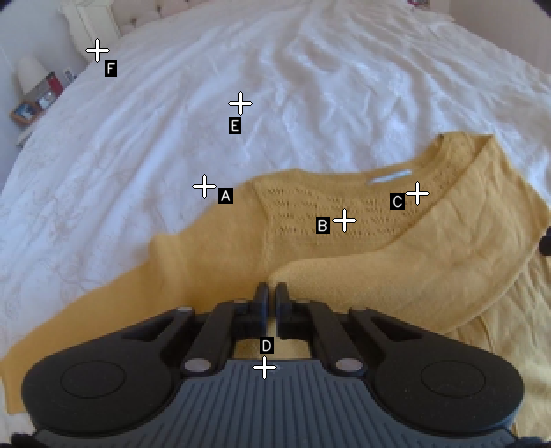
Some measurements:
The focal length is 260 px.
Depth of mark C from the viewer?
~23.5 cm
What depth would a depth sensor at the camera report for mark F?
~90.4 cm
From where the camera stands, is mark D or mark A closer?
mark D
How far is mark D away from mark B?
~19.2 cm
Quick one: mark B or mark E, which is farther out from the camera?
mark E
